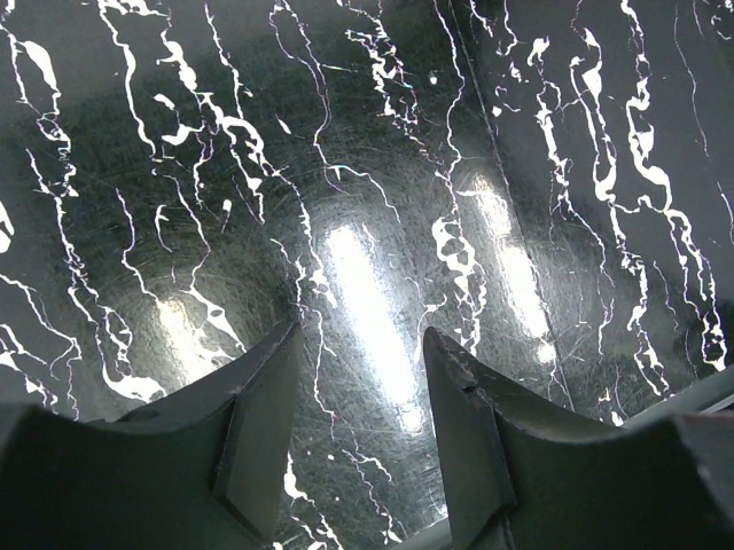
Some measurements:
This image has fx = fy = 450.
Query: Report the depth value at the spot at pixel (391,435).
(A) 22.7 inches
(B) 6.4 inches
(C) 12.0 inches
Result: C
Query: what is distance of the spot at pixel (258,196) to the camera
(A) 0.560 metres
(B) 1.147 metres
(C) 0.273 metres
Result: C
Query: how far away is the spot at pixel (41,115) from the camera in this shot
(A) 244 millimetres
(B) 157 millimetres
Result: A
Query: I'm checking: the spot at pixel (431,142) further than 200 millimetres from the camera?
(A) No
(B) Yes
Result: B
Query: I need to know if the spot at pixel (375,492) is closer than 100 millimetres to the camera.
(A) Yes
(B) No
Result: B
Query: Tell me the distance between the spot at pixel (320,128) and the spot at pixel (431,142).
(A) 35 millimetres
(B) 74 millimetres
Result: B
